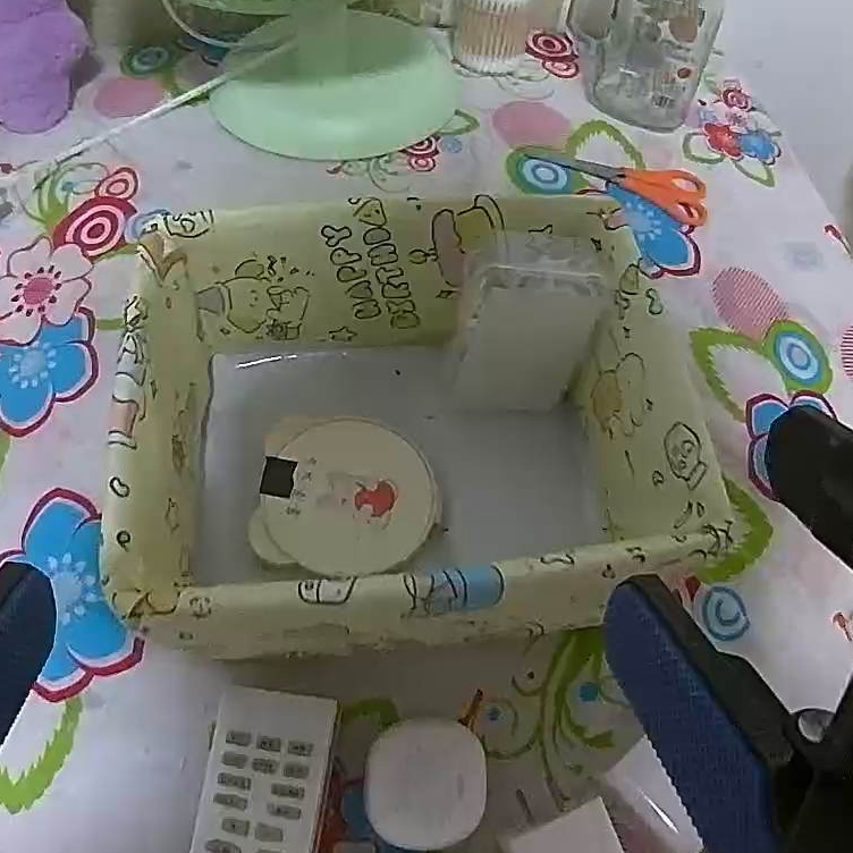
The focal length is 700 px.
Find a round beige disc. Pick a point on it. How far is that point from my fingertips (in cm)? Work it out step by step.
Where the fingertips would meet: at (323, 555), depth ≈ 13.1 cm
Round beige disc: at (352, 507), depth ≈ 28.5 cm
Ahead = object depth − fingertip depth = 28.5 − 13.1 = 15.4 cm
Right of the fingertips ≈ 1.1 cm
Down from the fingertips ≈ 2.0 cm
Distance = √(ahead² + right² + down²) = √(15.4² + 1.1² + 2.0²) = 15.6 cm
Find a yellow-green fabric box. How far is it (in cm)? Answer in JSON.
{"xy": [420, 609], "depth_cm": 18.9}
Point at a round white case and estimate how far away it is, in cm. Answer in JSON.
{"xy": [425, 785], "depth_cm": 22.3}
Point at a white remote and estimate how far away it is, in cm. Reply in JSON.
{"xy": [255, 825], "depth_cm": 21.2}
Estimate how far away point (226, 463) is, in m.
0.31
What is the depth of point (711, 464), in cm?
20.4
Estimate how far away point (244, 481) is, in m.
0.30
